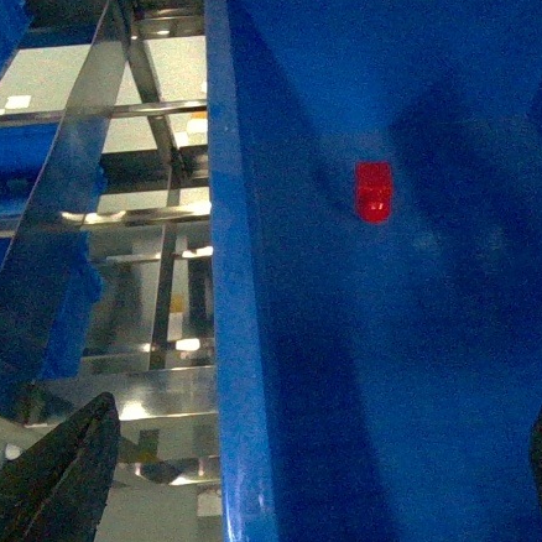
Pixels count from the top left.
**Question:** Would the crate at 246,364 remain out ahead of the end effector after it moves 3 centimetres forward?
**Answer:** Yes

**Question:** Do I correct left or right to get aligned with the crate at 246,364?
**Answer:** left

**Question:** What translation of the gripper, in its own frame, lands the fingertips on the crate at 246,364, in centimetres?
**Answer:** left by 2.3; down by 4.8; forward by 7.8

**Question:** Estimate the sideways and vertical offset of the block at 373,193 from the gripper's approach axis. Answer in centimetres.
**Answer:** right by 7.1; down by 7.3

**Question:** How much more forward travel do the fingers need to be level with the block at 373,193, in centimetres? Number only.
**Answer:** 36.5

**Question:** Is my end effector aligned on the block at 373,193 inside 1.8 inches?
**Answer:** No

